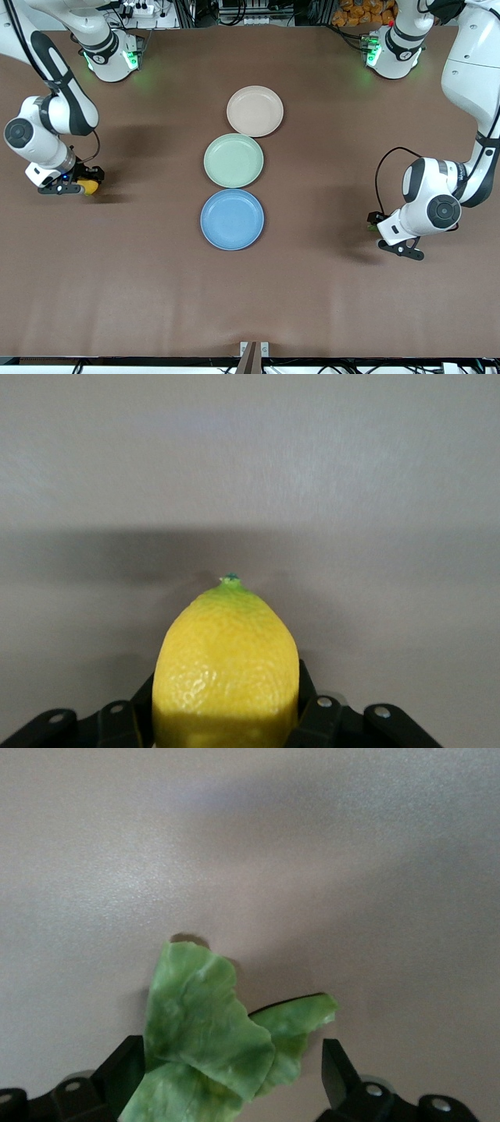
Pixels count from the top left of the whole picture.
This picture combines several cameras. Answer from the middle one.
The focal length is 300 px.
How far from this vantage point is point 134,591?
169 mm

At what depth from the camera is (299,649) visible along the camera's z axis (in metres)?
0.175

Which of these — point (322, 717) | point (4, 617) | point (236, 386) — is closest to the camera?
point (322, 717)

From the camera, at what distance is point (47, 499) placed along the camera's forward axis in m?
0.159

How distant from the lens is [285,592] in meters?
0.169

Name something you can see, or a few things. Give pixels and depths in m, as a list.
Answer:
- lemon (227, 673): 0.106 m

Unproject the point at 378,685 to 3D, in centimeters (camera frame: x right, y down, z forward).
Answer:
(7.6, 7.4, 18.0)

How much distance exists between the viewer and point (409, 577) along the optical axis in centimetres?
16.7

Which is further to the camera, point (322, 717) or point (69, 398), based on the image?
point (69, 398)

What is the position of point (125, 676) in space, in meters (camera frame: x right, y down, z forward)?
(-0.075, 0.068, 0.178)

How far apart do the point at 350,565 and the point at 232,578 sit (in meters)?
0.067

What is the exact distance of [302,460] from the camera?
15.6 centimetres

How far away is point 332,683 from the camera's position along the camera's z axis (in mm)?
179

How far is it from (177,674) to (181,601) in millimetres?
66

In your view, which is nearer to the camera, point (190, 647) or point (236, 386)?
point (190, 647)

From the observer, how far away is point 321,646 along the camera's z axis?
0.175 m

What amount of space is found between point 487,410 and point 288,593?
0.451ft

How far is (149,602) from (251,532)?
0.070m
